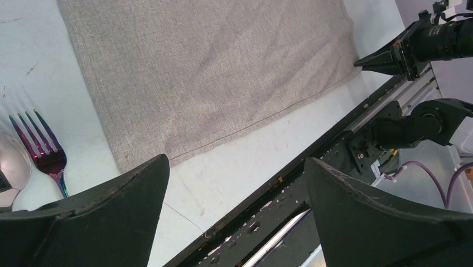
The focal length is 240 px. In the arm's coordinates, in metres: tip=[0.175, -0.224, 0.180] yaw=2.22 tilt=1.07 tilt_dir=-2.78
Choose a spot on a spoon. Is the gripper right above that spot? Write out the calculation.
Spoon: at (15, 162)
Spot straight below the gripper: (172, 163)
Offset right in the image ≈ -0.151 m
Offset up in the image ≈ 0.001 m
Image right, in the arm's axes = (cos(yaw), sin(yaw)) = (cos(2.22), sin(2.22)) = (-0.605, 0.797)
Image up, in the arm's axes = (-sin(yaw), cos(yaw)) = (-0.797, -0.605)
Move = offset right × image right + offset up × image up = -0.151 × (-0.605, 0.797) + 0.001 × (-0.797, -0.605) = (0.091, -0.121) m
Goal = tip + move = (0.175, -0.224) + (0.091, -0.121) = (0.266, -0.345) m
Distance to move = √(0.091² + (-0.121)²) = 0.151 m
Lined up (within 0.02 m)? 0.151 ≥ 0.02, so no
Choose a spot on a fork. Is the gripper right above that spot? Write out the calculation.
Fork: at (49, 161)
Spot straight below the gripper: (172, 163)
Offset right in the image ≈ -0.125 m
Offset up in the image ≈ 0.002 m
Image right, in the arm's axes = (cos(yaw), sin(yaw)) = (cos(2.22), sin(2.22)) = (-0.605, 0.797)
Image up, in the arm's axes = (-sin(yaw), cos(yaw)) = (-0.797, -0.605)
Move = offset right × image right + offset up × image up = -0.125 × (-0.605, 0.797) + 0.002 × (-0.797, -0.605) = (0.074, -0.101) m
Goal = tip + move = (0.175, -0.224) + (0.074, -0.101) = (0.249, -0.325) m
Distance to move = √(0.074² + (-0.101)²) = 0.125 m
Lined up (within 0.02 m)? 0.125 ≥ 0.02, so no
